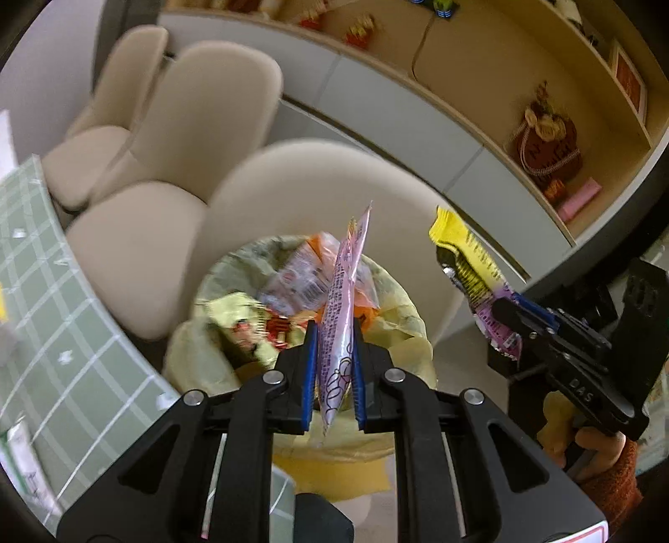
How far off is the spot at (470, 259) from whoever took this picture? Around 6 in.
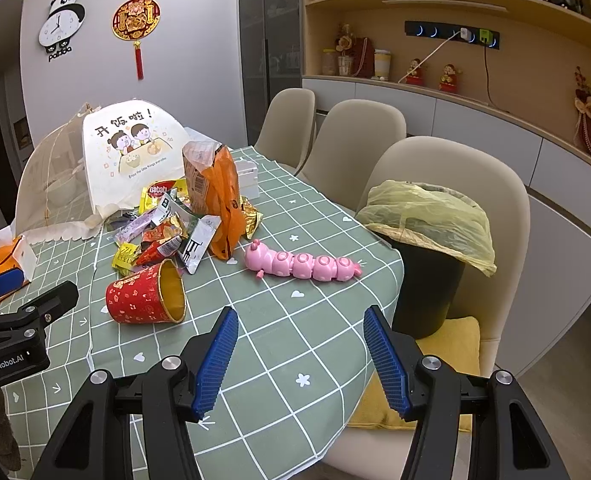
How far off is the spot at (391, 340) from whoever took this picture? Around 3 in.
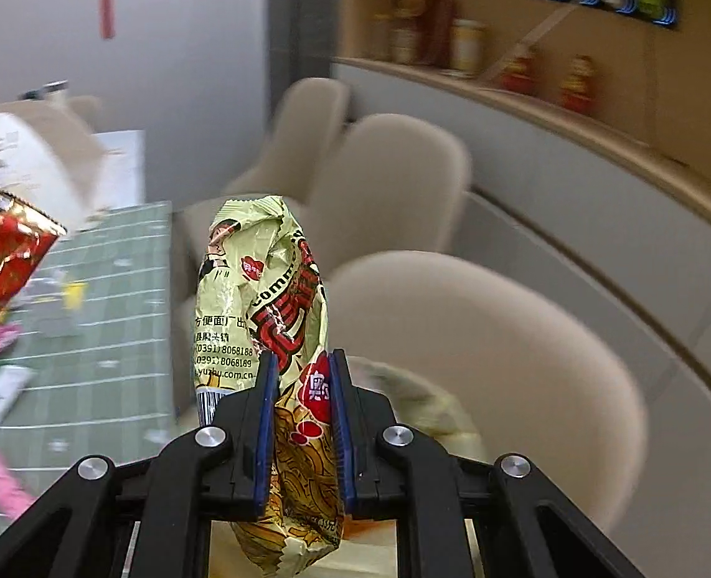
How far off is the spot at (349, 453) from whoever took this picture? Around 3 in.
